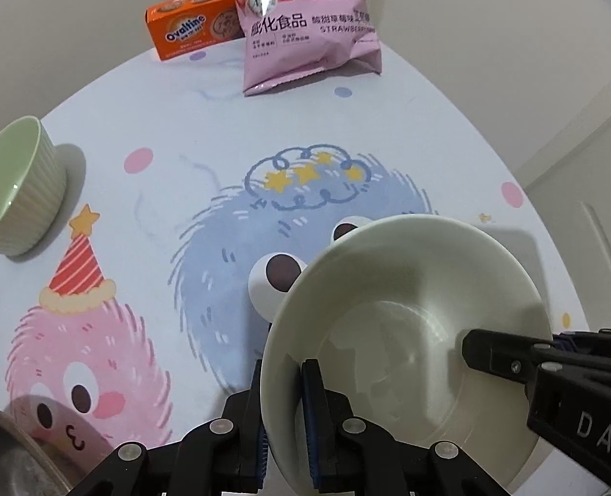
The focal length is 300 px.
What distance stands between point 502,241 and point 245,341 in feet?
0.655

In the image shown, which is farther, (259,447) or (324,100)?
(324,100)

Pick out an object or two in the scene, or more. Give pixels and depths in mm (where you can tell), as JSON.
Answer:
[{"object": "steel plate", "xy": [9, 465]}, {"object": "white plate", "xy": [404, 340], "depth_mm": 137}, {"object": "pink snack bag", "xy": [306, 23]}, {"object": "table", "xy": [198, 111], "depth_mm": 219}]

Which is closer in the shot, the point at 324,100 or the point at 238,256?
the point at 238,256

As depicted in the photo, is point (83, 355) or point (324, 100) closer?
point (83, 355)

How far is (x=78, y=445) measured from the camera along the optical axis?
0.426 ft

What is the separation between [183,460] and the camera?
5.4 cm

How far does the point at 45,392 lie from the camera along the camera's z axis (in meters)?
0.139

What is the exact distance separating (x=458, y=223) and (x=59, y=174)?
0.264 m

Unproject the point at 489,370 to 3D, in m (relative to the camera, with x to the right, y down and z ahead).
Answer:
(0.080, 0.049, 0.105)

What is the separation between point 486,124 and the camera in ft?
2.852

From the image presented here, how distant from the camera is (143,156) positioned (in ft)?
0.666

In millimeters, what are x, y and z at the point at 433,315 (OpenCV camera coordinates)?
(64, 32, 138)

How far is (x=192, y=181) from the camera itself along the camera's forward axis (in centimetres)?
19.7

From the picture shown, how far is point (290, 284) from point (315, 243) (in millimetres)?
30

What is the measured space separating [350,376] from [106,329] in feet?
0.500

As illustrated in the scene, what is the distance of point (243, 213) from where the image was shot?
0.190m

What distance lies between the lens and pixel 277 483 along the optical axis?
137 millimetres
